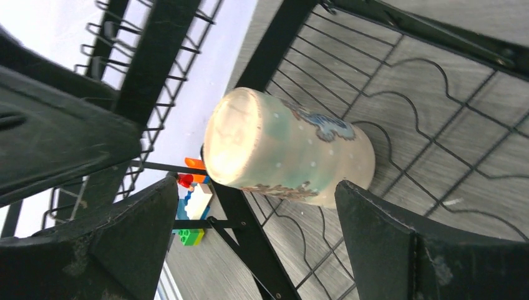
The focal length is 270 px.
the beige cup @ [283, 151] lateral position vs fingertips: 2 cm right.
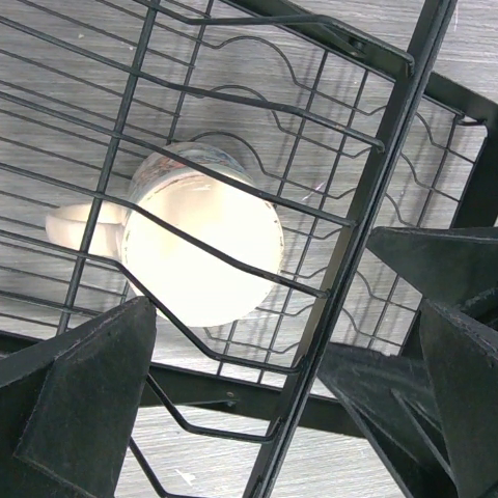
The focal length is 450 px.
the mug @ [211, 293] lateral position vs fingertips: 3 cm left.
